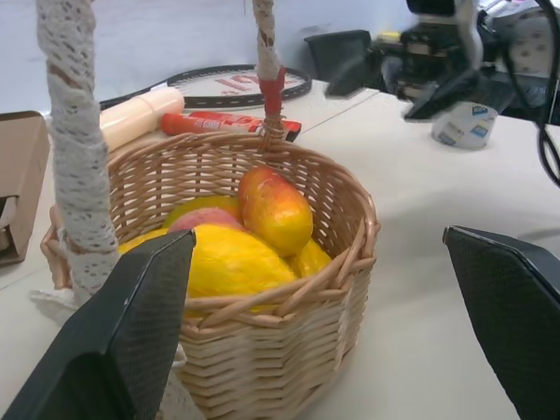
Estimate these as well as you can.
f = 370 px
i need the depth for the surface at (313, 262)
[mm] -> 258 millimeters
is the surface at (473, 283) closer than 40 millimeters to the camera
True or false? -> false
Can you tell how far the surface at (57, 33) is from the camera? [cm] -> 9.4 centimeters
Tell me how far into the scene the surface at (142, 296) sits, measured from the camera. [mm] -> 67 millimeters
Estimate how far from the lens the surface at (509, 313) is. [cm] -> 7.3 centimeters
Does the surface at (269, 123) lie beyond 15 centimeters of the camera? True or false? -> true
